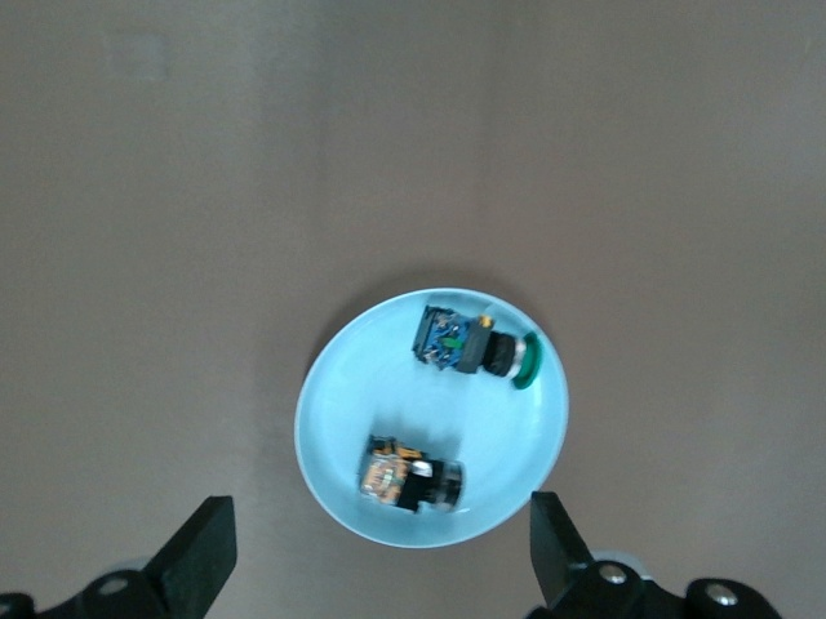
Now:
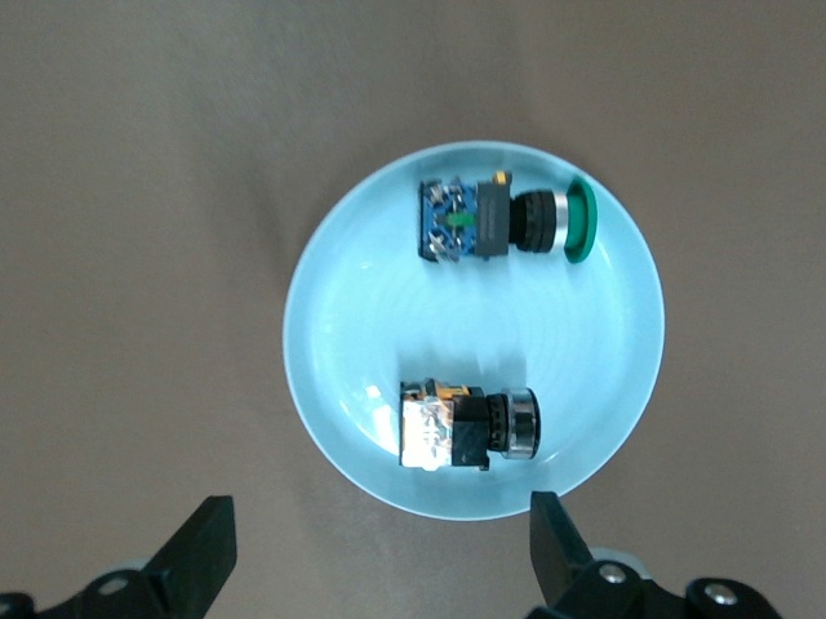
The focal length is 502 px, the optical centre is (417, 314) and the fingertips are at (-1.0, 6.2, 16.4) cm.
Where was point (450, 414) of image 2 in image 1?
[405, 470]
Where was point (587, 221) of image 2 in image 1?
[534, 365]
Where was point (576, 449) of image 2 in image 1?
[478, 510]
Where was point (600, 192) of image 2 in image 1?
[546, 346]
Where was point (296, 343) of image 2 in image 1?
[309, 389]
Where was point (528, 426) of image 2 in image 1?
[453, 489]
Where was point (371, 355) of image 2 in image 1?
[355, 410]
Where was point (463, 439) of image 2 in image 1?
[408, 489]
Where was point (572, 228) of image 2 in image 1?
[523, 367]
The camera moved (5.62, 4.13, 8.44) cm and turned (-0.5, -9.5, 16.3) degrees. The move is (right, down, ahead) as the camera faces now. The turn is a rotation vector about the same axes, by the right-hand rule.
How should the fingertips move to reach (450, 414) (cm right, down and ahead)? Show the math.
Same point in image 1: (405, 470)
Lens distortion: small
Corrected for the turn = (405, 470) rotated by (0.5, 9.5, -16.3) degrees = (532, 453)
Parallax in x = 532 - 450 = 82 px
Pixels from centre = 532 - 417 = 115 px
Depth = (focal length * move right - pixels from centre * move ahead) / parallax = (502 * 5.62 - 115 * 8.44) / 82 = (2821.24 - 970.6) / 82 = 1850.64 / 82 = 22.6 cm
Right of the camera = (x - centre x) * depth / focal length = (450 - 417) * 22.6 / 502 = 1.5 cm
Down from the camera = (y - centre y) * depth / focal length = (414 - 314) * 22.6 / 502 = 4.5 cm
Offset = (right, down, depth) - fingertips = (1.5, 4.5, 22.6) - (-1.0, 6.2, 16.4) = (2.5, -1.7, 6.2) cm
Between the fingers? no
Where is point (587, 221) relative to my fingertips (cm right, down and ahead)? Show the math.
Same point in image 1: (534, 365)
Lens distortion: small
Corrected for the turn = (534, 365) rotated by (0.5, 9.5, -16.3) degrees = (635, 314)
Parallax in y = 314 - 221 = 93 px
Pixels from centre = 314 - 314 = 0 px
Depth = (focal length * move down - pixels from centre * move ahead) / parallax = (502 * 4.13 - 0 * 8.44) / 93 = (2073.26 - 0) / 93 = 2073.26 / 93 = 22.3 cm
Right of the camera = (x - centre x) * depth / focal length = (587 - 417) * 22.3 / 502 = 7.6 cm
Down from the camera = (y - centre y) * depth / focal length = (221 - 314) * 22.3 / 502 = -4.1 cm
Offset = (right, down, depth) - fingertips = (7.6, -4.1, 22.3) - (-1.0, 6.2, 16.4) = (8.6, -10.3, 5.9) cm
Between the fingers? no
